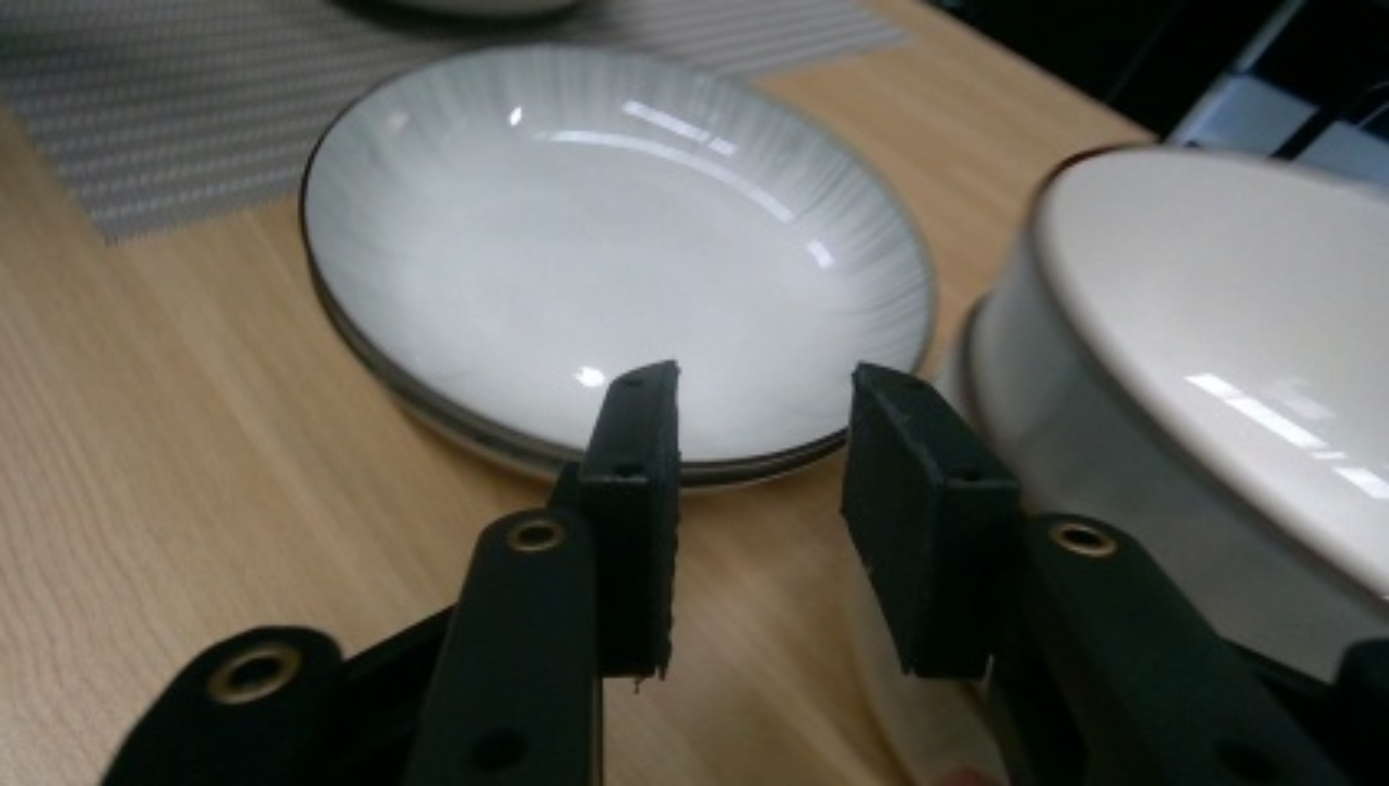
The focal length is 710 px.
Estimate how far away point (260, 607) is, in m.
0.151
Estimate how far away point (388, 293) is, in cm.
19.1
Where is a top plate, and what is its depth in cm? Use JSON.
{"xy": [584, 217], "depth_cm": 24.3}
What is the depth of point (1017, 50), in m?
1.789
